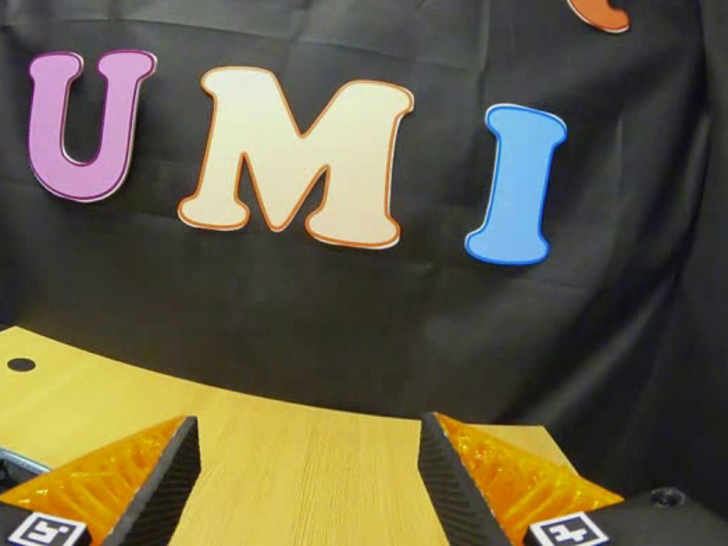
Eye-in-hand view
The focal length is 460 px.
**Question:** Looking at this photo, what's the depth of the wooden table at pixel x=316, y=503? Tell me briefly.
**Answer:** In camera coordinates, the wooden table at pixel x=316, y=503 has a depth of 0.495 meters.

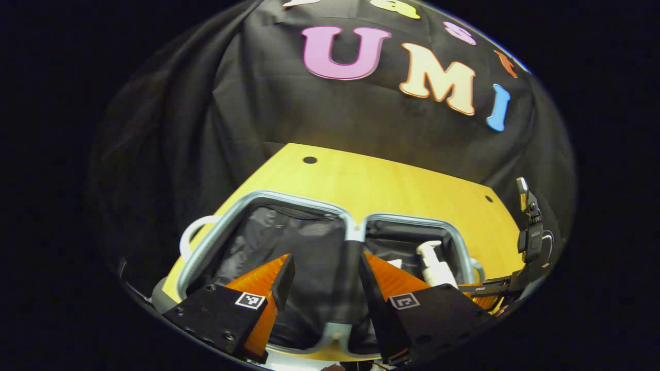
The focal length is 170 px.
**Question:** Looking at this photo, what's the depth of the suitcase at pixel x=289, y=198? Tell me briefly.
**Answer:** In camera coordinates, the suitcase at pixel x=289, y=198 has a depth of 0.316 meters.

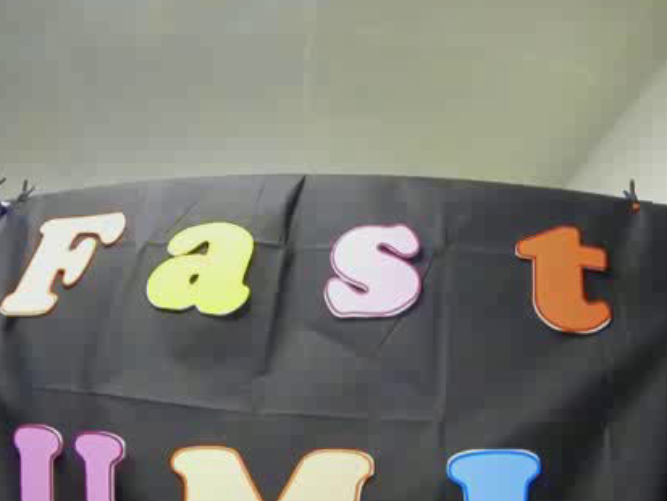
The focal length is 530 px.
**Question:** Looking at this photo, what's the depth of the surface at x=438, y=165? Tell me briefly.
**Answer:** In camera coordinates, the surface at x=438, y=165 has a depth of 3.249 meters.

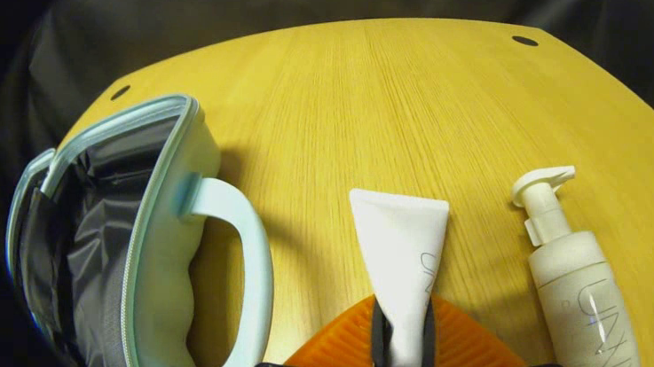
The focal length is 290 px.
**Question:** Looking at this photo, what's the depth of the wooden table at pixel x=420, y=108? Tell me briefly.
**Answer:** In camera coordinates, the wooden table at pixel x=420, y=108 has a depth of 0.256 meters.

